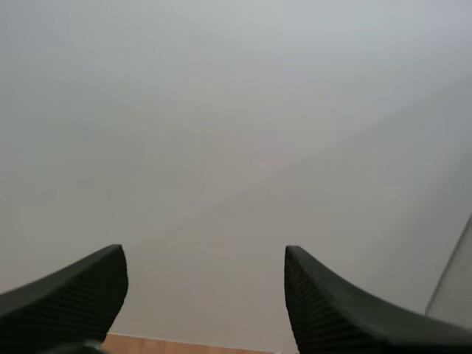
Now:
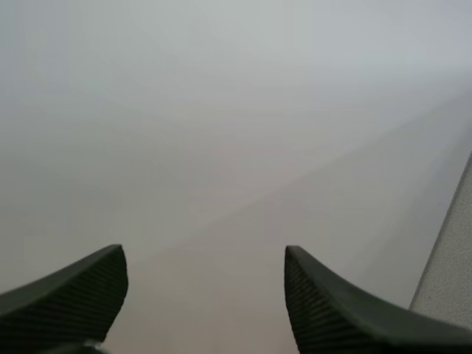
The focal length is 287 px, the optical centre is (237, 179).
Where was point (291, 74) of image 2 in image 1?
[323, 31]
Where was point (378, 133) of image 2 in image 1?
[418, 97]
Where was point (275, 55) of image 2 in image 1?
[306, 11]
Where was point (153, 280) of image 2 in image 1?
[175, 253]
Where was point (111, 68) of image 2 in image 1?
[133, 29]
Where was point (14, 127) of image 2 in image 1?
[37, 92]
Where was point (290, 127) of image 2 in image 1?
[320, 91]
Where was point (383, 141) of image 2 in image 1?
[423, 107]
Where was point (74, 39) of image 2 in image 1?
out of view
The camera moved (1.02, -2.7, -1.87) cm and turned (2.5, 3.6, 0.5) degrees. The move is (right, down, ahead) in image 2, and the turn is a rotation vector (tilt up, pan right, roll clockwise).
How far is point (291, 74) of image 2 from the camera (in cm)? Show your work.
In image 1: (323, 31)
Lens distortion: small
Corrected for the turn = (323, 31) rotated by (-2.5, -3.6, -0.5) degrees = (301, 48)
Shift in y = 48 − 74 = -26 px
Pixels from centre = 48 − 179 = -131 px
Depth = (focal length × move down − pixels from centre × move ahead) ÷ shift = (287 × (-2.7) − (-131) × (-1.87)) ÷ (-26) = (-774.9 − 244.97) ÷ (-26) = -1019.87 ÷ (-26) = 39.2 cm
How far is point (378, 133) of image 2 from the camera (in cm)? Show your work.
In image 1: (418, 97)
Lens distortion: small
Corrected for the turn = (418, 97) rotated by (-2.5, -3.6, -0.5) degrees = (391, 112)
Shift in y = 112 − 133 = -21 px
Pixels from centre = 112 − 179 = -67 px
Depth = (focal length × move down − pixels from centre × move ahead) ÷ shift = (287 × (-2.7) − (-67) × (-1.87)) ÷ (-21) = (-774.9 − 125.29) ÷ (-21) = -900.19 ÷ (-21) = 42.9 cm
